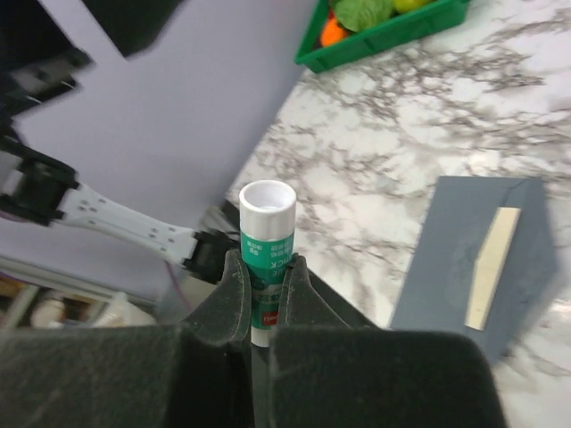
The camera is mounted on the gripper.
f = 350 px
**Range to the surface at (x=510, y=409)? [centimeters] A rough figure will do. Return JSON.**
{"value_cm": 33}

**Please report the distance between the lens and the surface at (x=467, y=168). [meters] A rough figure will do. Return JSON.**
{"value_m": 0.46}

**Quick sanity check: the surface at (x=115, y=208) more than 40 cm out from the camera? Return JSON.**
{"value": true}

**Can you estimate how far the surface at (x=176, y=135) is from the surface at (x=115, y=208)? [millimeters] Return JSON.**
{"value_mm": 324}

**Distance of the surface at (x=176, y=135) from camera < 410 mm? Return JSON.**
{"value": false}

